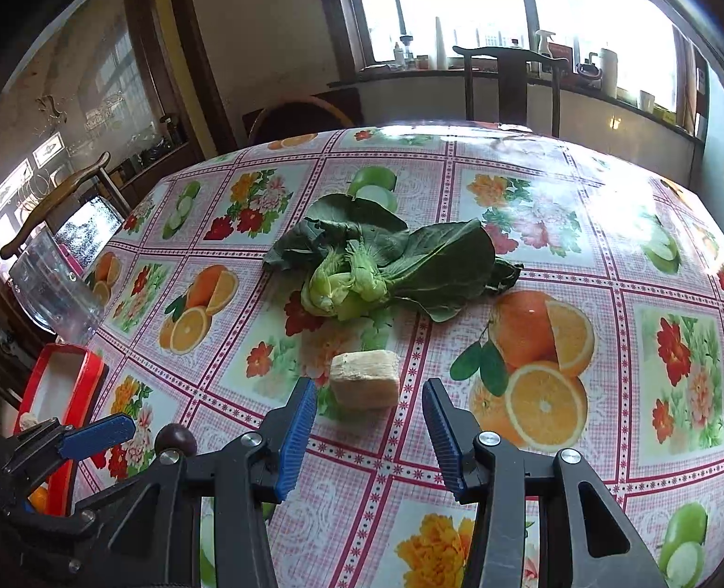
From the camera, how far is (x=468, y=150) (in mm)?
234

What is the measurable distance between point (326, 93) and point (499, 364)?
1.56 metres

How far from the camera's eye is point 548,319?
0.449 ft

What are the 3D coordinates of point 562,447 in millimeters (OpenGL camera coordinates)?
(94, -71, -95)

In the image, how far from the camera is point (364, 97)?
1.19 m

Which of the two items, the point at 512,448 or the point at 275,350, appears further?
the point at 275,350

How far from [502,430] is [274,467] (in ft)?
0.33

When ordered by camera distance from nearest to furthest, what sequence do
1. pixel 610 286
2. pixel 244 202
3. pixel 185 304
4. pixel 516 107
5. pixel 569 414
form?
pixel 569 414, pixel 610 286, pixel 185 304, pixel 244 202, pixel 516 107

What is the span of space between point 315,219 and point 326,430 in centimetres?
12.3

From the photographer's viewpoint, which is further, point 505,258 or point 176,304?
point 176,304

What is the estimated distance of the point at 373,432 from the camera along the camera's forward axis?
126 mm

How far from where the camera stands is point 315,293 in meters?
0.16

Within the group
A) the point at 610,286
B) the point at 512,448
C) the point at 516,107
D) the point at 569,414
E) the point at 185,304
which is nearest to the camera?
the point at 512,448

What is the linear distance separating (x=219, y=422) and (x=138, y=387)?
0.10m

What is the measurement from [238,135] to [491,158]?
178.0cm

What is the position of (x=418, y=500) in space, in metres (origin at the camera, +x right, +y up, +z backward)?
(0.024, -0.089, -0.099)

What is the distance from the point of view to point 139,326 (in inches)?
8.71

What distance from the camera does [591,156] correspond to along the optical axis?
20.6 centimetres

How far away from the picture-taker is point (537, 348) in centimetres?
13.0

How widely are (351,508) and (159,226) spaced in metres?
0.39

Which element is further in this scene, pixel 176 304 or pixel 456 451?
pixel 176 304

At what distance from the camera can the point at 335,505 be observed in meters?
0.10

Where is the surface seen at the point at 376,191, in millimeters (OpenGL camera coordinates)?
(12, 87, -233)
